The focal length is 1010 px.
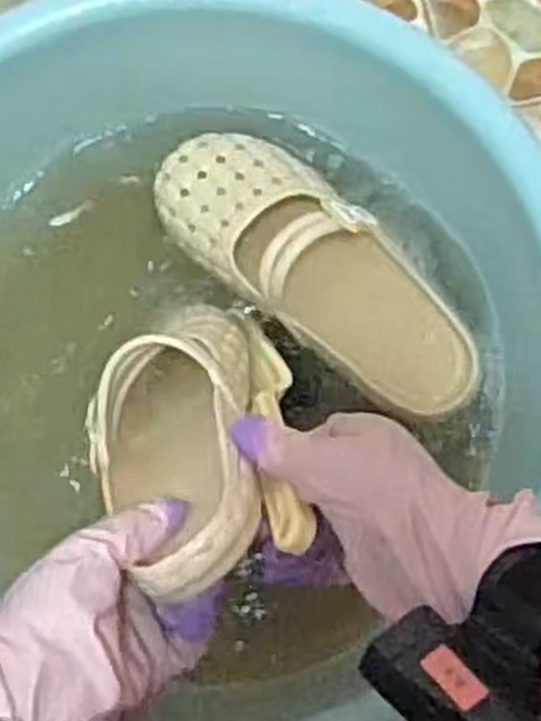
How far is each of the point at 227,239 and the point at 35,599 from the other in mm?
267

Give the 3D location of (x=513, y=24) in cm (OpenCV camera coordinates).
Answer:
(22.0, -30.4, 91.1)

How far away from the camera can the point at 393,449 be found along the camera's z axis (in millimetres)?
450

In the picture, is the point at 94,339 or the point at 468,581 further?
the point at 94,339

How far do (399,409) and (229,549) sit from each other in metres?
0.184

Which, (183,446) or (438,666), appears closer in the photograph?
(438,666)

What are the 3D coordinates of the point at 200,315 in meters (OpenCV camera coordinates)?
(-0.043, -0.028, 0.627)

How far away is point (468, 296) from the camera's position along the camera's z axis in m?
0.632

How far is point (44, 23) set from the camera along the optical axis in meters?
0.578

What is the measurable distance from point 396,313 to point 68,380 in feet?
0.679

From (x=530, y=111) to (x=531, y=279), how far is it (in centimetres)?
38.0

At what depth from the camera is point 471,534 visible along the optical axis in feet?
1.322

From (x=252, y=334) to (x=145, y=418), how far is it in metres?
0.084

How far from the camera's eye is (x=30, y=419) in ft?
2.034

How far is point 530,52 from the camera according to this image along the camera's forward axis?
90.1 cm

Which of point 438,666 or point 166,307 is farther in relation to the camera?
point 166,307

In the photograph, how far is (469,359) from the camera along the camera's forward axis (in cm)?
61.0

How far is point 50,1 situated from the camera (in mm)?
589

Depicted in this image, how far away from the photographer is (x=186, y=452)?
24.53 inches

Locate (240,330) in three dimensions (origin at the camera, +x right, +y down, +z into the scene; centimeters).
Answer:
(-1.8, -1.9, 62.5)

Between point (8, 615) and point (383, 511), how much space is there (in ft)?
0.552
